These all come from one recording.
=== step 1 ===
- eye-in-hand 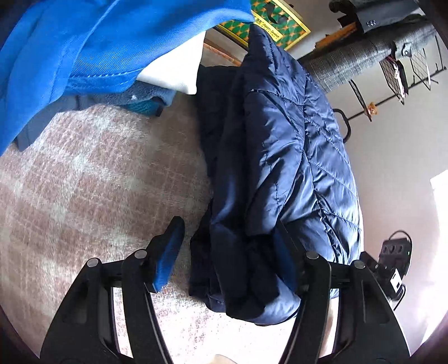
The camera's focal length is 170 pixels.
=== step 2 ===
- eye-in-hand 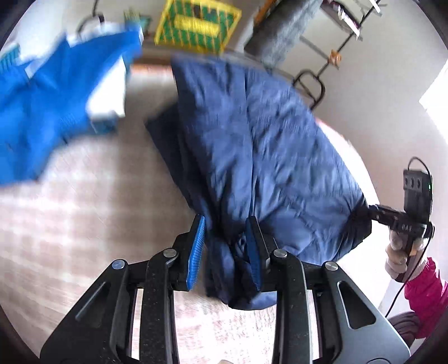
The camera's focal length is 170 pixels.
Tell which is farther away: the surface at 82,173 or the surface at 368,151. surface at 368,151
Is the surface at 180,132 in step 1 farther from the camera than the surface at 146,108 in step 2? no
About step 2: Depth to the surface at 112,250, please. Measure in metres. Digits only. 0.140
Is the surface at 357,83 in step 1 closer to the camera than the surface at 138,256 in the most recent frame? no
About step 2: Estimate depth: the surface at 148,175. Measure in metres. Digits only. 0.198
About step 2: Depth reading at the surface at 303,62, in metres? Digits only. 1.097
